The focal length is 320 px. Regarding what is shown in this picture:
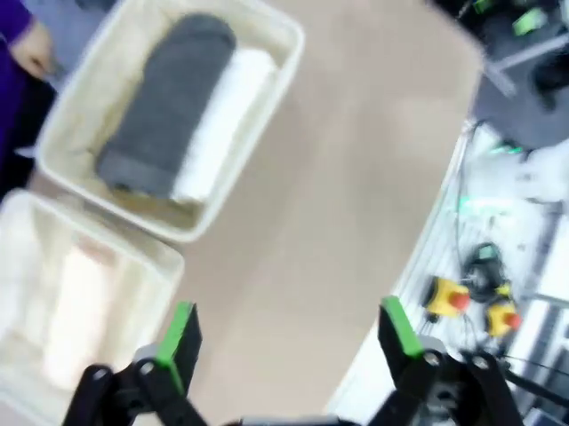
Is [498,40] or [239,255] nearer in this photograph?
[239,255]

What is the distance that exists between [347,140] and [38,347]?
594 millimetres

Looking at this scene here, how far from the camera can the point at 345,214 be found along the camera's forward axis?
478 millimetres

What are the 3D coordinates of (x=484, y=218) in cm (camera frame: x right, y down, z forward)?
(48.5, 0.1, 68.0)

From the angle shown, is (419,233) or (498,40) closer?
(419,233)

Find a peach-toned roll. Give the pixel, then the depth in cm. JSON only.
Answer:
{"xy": [76, 311], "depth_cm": 33.7}

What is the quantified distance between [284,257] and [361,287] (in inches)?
5.28

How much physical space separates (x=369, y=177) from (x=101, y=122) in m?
0.403

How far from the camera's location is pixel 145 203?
0.395 m

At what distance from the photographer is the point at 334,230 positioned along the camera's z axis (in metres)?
0.475

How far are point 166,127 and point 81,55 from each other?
133.2 centimetres

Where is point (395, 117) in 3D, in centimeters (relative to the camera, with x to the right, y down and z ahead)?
(18.2, -16.5, 49.0)

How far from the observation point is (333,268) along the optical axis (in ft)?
1.564

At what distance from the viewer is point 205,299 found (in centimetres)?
44.0

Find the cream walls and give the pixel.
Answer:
(106, 209)

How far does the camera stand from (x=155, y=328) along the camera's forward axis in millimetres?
421

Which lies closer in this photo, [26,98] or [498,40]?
[26,98]

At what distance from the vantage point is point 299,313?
46.8 centimetres

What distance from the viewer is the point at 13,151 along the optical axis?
436 millimetres
